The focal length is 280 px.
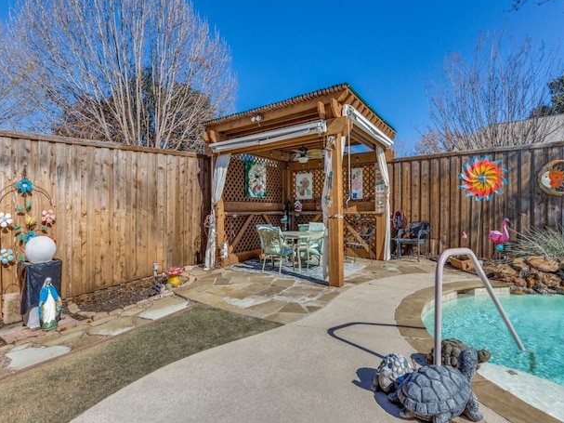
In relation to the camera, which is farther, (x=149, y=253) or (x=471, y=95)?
(x=471, y=95)

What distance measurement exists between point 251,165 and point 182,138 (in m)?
3.39

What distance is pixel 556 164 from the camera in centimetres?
526

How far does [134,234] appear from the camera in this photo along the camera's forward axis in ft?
15.1

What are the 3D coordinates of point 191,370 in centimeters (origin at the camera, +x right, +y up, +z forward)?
(-68, -121, 212)

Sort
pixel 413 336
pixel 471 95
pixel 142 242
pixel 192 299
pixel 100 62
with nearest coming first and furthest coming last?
pixel 413 336 → pixel 192 299 → pixel 142 242 → pixel 100 62 → pixel 471 95

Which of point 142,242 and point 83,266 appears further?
point 142,242

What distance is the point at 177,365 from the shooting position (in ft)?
7.17

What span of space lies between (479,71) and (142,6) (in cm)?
916

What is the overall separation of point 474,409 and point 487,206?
544cm

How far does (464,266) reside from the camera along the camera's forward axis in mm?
5260

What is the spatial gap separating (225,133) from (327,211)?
9.48 feet

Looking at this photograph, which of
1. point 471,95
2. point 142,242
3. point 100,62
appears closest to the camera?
point 142,242

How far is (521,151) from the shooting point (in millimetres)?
5566

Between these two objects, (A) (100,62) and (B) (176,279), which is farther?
(A) (100,62)

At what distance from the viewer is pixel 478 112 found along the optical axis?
329 inches

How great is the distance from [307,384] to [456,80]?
978 centimetres

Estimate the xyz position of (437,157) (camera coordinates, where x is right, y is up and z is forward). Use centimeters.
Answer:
(342, 119, 627)

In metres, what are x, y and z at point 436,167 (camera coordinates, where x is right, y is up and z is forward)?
(3.40, 0.96, 6.27)

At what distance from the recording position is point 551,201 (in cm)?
534

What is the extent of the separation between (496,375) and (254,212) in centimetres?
546

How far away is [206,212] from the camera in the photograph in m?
5.87

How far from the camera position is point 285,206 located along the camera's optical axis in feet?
26.3
